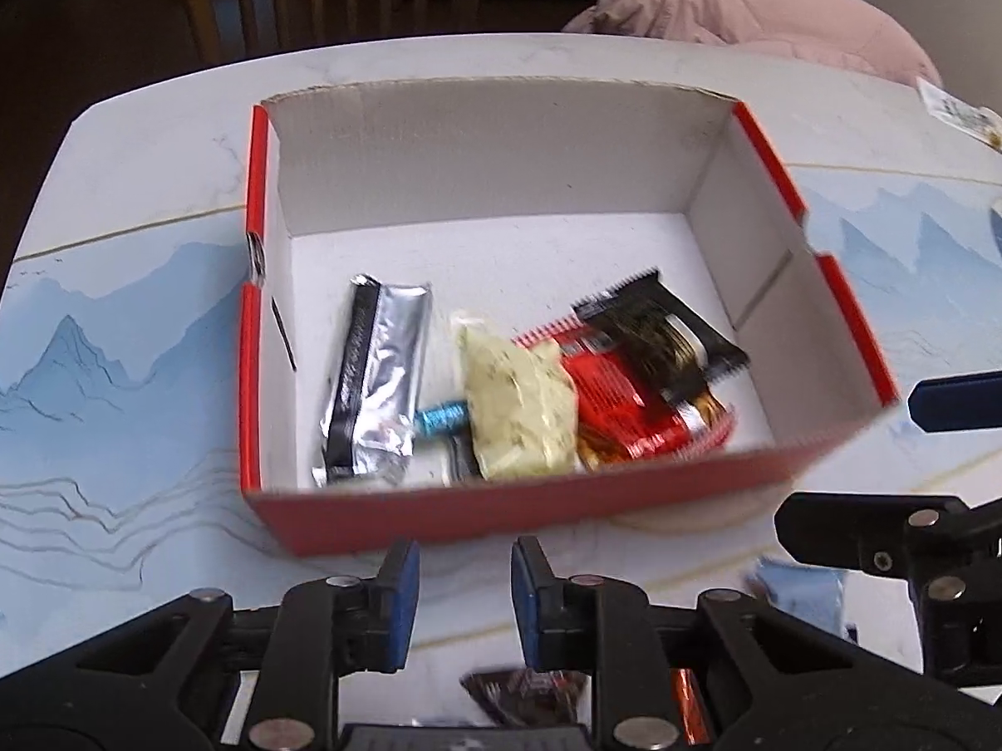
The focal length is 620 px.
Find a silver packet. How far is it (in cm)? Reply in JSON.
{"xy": [377, 384], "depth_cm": 31.7}
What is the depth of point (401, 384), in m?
0.320
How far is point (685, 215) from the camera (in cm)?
41.8
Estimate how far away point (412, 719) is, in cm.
26.7
